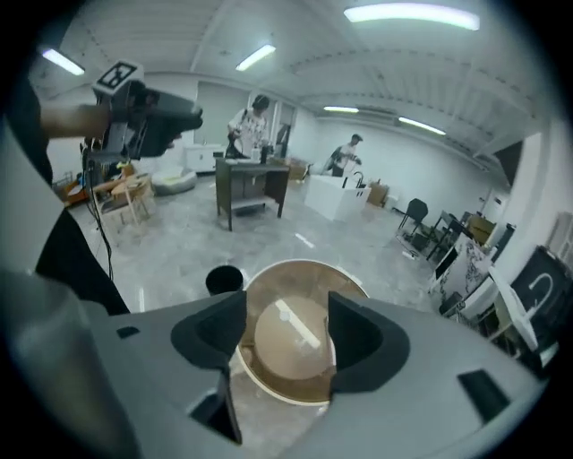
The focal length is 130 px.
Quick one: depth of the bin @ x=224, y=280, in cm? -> 83.3cm.
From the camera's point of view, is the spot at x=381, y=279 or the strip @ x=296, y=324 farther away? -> The spot at x=381, y=279.
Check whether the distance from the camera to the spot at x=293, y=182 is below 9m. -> Yes.
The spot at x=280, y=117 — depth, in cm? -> 379.6cm.
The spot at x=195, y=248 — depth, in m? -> 1.125m.
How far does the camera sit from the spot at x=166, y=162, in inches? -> 95.1in.
